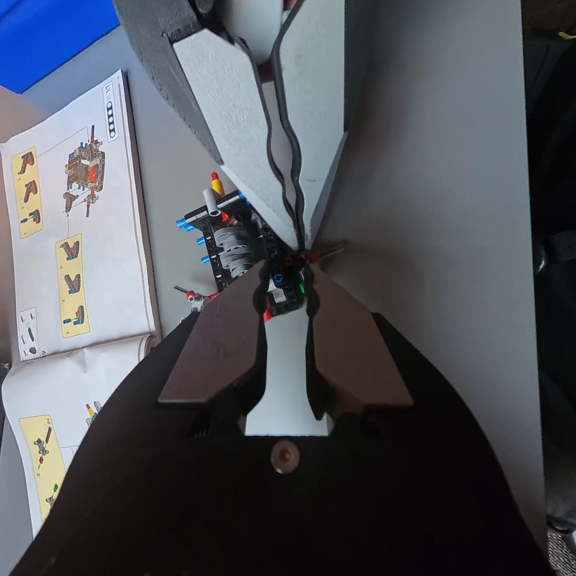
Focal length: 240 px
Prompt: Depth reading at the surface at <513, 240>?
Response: 5.3 in

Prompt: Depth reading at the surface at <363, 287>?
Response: 6.3 in

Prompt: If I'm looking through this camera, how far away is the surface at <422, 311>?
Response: 5.8 in

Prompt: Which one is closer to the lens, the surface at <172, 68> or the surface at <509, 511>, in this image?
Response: the surface at <509, 511>

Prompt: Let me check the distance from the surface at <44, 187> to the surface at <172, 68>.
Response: 11.4 in

